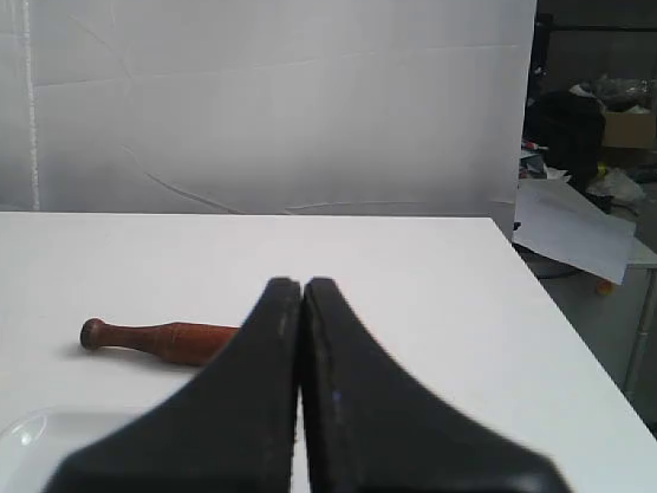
1. How far are you from the pestle @ (158, 338)? Measure from the fingertips.
roughly 0.362 m
